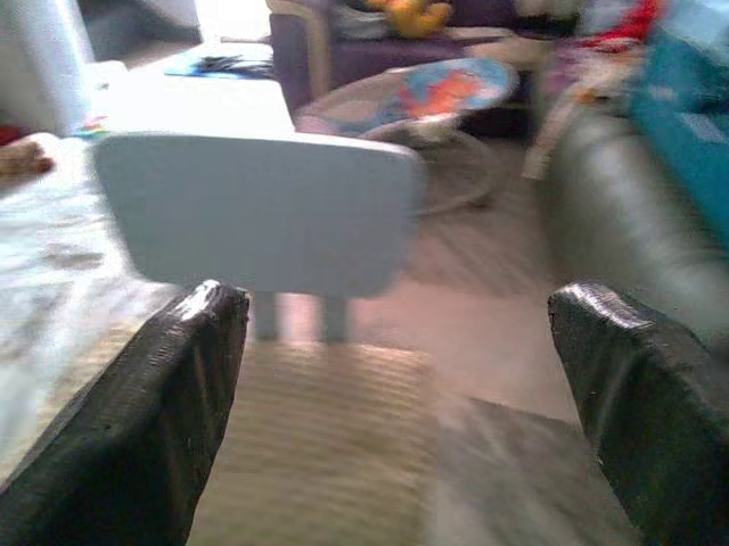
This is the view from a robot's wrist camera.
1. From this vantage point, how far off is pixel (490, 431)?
94.3 cm
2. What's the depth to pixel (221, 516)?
43.4 cm
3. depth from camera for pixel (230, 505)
44.0 cm
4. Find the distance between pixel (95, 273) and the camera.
127.5 cm
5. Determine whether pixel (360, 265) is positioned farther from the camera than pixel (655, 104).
no
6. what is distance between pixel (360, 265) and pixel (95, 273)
102.7 cm
